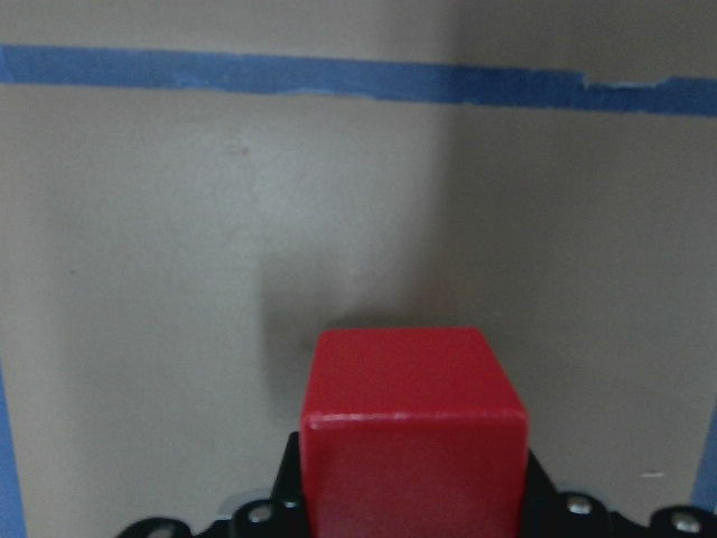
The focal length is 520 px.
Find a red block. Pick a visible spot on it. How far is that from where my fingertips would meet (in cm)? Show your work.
Where the fingertips would meet: at (401, 457), depth ≈ 16.0 cm
Red block: at (415, 419), depth ≈ 11.3 cm
Ahead = object depth − fingertip depth = 11.3 − 16.0 = -4.7 cm
Right of the fingertips ≈ -0.1 cm
Down from the fingertips ≈ -2.5 cm
Total distance = √(ahead² + right² + down²) = √((-4.7)² + (-0.1)² + (-2.5)²) = 5.3 cm
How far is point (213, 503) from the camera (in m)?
0.18
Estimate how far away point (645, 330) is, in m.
0.16
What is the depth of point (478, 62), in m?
0.14
